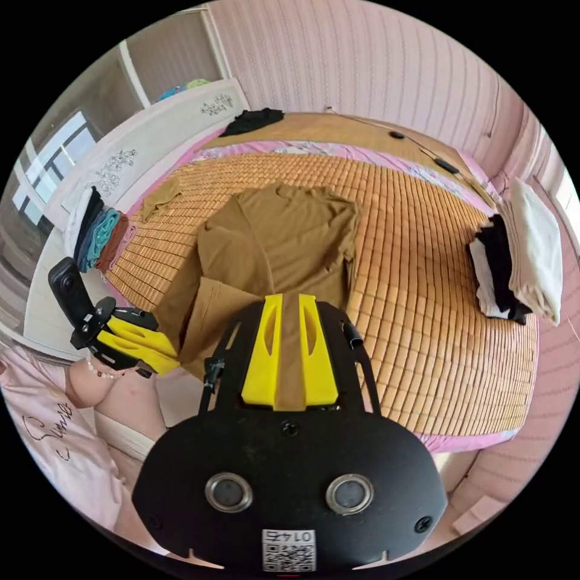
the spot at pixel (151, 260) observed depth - 49 cm
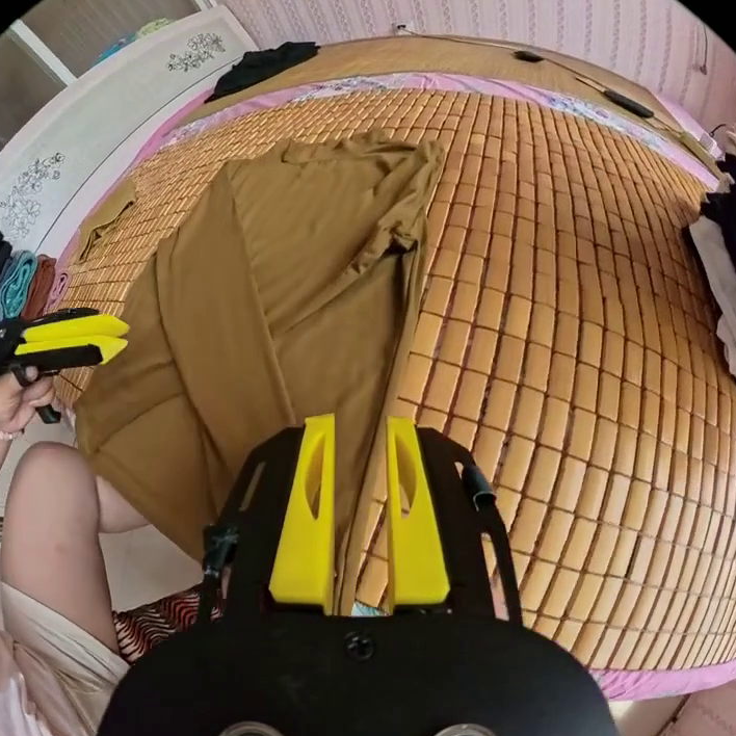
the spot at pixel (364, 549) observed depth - 21 cm
